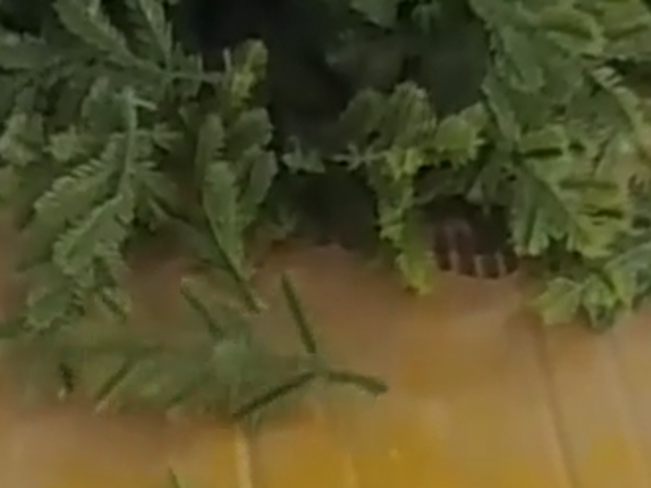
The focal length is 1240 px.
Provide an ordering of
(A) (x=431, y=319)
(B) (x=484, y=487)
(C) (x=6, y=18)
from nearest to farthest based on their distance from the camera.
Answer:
(B) (x=484, y=487) < (A) (x=431, y=319) < (C) (x=6, y=18)

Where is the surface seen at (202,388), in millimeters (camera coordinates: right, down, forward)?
(-36, 42, 360)

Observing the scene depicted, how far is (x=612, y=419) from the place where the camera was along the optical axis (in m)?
0.364

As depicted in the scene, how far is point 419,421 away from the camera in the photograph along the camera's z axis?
361 millimetres

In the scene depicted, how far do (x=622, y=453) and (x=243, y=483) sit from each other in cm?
10.8

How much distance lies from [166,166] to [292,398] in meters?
0.083

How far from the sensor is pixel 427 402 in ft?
1.198

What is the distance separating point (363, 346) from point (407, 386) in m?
0.019

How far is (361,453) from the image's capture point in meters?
0.356

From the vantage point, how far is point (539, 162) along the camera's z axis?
362 millimetres

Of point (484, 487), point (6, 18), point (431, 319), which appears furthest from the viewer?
point (6, 18)

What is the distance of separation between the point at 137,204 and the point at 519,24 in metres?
0.128

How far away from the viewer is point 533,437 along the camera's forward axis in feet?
1.176

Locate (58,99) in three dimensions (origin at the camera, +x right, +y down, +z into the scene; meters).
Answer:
(-0.086, -0.047, 0.396)

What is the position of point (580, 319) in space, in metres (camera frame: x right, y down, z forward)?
(0.078, 0.023, 0.384)

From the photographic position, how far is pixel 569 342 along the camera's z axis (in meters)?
0.381

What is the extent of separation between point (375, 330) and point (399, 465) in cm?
4.6

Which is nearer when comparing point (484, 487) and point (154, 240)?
point (484, 487)

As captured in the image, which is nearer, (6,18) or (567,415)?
(567,415)

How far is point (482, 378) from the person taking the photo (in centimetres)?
37.1

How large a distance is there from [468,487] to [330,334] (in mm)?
64

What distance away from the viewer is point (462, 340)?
0.379m
